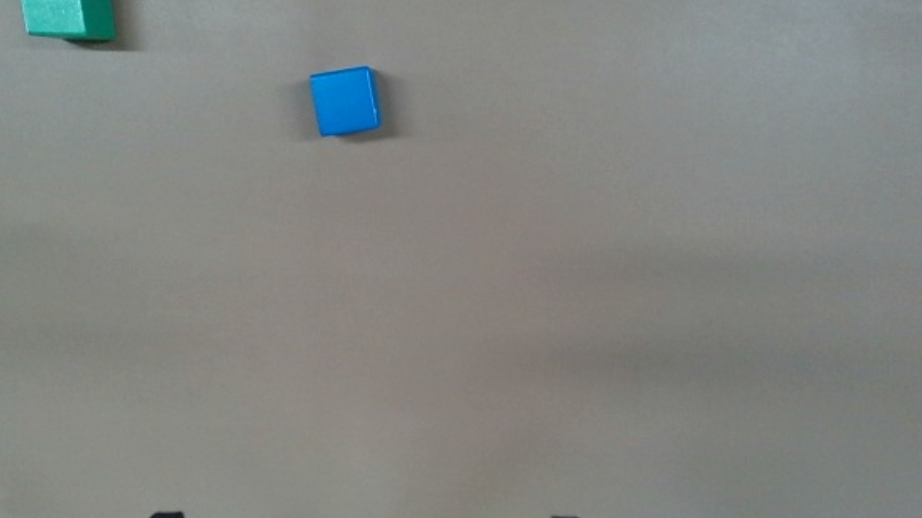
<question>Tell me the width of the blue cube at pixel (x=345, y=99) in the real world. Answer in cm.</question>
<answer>About 5.7 centimeters.</answer>
